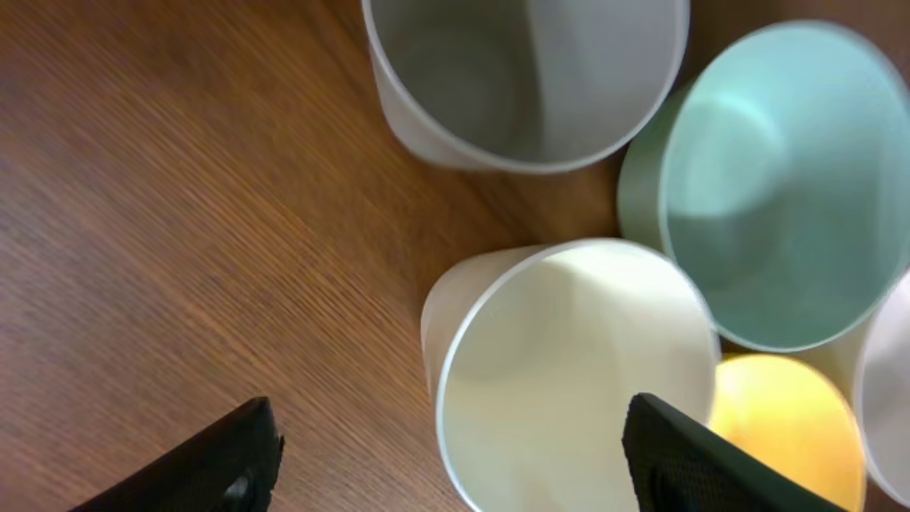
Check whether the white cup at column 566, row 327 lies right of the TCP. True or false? True
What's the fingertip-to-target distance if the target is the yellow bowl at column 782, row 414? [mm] My estimate: 184 millimeters.
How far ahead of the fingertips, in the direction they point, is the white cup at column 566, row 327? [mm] 87 millimeters more.
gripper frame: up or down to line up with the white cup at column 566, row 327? In the end effector's frame, the vertical direction toward the white cup at column 566, row 327 is down.
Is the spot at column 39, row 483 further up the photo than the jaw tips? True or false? False.
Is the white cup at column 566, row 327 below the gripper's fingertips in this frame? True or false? False.
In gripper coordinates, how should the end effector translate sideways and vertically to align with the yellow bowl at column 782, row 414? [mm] Move 145 millimeters to the right and 79 millimeters down.
